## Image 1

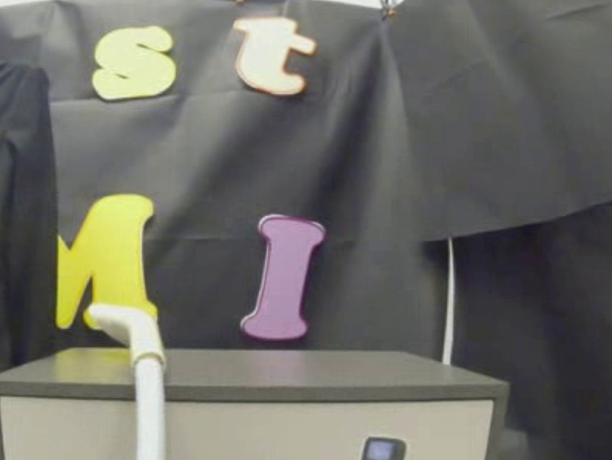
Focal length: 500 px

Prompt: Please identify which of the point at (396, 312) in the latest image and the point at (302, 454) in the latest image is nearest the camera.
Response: The point at (302, 454) in the latest image

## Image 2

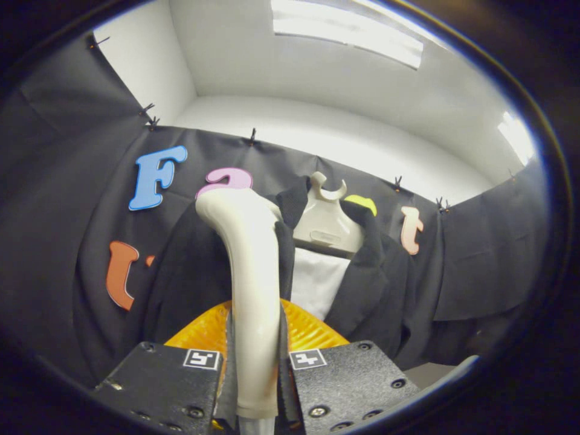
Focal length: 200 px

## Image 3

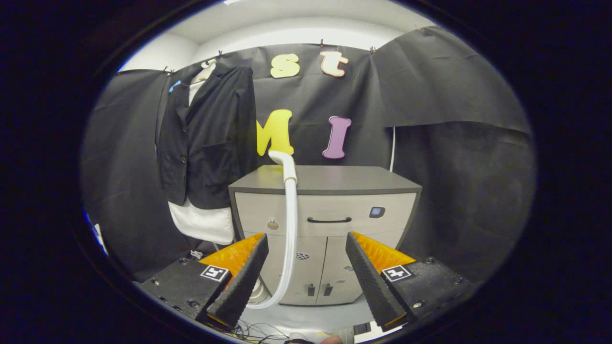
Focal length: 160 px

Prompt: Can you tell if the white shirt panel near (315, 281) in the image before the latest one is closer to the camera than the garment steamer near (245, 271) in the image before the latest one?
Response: No

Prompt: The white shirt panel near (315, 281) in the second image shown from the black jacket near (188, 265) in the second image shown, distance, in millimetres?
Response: Approx. 154 mm

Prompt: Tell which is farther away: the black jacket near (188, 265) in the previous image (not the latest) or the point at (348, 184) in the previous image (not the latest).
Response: The point at (348, 184) in the previous image (not the latest)

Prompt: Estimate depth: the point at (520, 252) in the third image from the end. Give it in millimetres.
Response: Approx. 876 mm

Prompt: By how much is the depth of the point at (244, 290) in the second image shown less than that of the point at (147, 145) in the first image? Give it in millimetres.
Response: 933 mm

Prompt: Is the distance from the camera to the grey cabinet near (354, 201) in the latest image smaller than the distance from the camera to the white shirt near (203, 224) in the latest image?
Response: Yes

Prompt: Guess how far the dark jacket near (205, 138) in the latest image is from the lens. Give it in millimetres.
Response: Approx. 410 mm

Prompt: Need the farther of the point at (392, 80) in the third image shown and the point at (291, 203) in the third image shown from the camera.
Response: The point at (392, 80) in the third image shown

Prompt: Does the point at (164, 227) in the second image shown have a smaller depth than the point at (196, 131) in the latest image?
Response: No

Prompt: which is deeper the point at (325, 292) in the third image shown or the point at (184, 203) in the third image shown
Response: The point at (325, 292) in the third image shown

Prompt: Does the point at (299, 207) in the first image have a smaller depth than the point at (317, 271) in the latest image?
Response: No

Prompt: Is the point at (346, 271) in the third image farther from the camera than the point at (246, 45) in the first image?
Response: No

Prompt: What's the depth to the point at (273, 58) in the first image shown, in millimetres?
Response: Approx. 1148 mm

